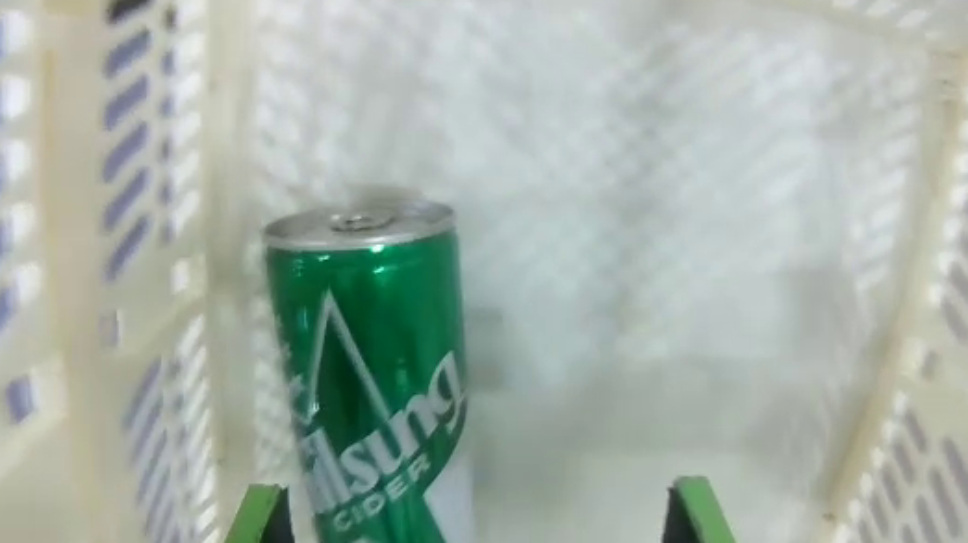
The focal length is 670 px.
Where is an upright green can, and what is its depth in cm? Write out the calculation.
Position in the image: (377, 419)
Opposite edges: (294, 420), (466, 407)
Size in the image = √((466 − 294)² + (420 − 407)²) = 172 px
True size ≈ 4.6 cm
Distance from the camera = focal length × true size / size in the image = 670 × 4.6 / 172 = 17.9 cm
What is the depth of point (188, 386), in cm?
19.3
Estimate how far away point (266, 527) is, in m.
0.120
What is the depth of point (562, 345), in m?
0.211
